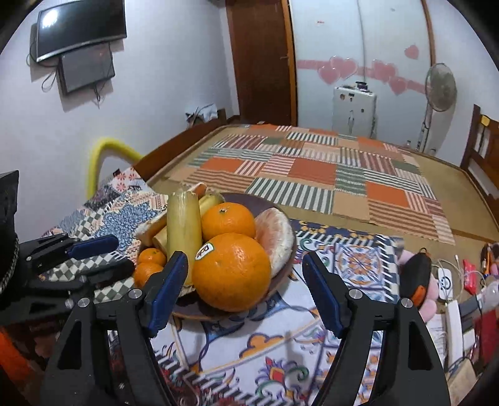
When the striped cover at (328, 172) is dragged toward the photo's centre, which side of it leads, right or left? left
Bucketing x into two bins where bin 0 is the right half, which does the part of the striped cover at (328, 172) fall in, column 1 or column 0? column 0
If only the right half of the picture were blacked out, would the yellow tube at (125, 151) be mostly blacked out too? no
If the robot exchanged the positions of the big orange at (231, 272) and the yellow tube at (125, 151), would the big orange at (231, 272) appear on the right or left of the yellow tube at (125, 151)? left
